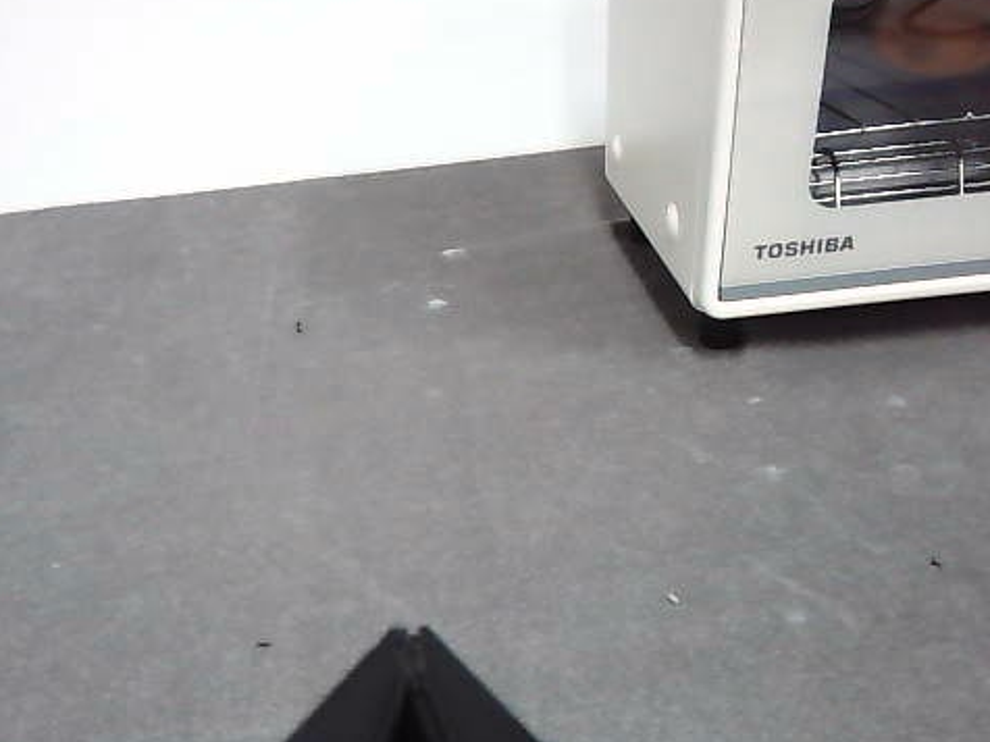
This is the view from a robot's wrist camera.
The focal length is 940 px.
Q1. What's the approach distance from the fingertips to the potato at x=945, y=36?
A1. 10.9 inches

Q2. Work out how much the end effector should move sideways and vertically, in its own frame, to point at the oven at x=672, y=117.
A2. right: 4.6 inches, up: 2.8 inches

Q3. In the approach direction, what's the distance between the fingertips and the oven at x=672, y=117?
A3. 13.5 inches

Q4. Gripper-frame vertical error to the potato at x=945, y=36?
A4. up: 3.9 inches

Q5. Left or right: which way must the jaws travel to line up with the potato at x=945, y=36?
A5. right

